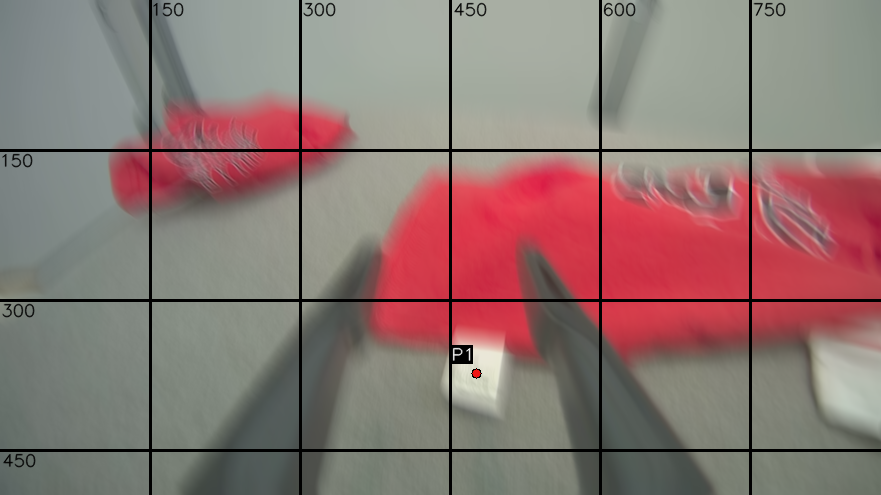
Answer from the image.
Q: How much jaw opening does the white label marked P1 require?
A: About 0.026 m
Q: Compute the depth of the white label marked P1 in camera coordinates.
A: About 0.160 m
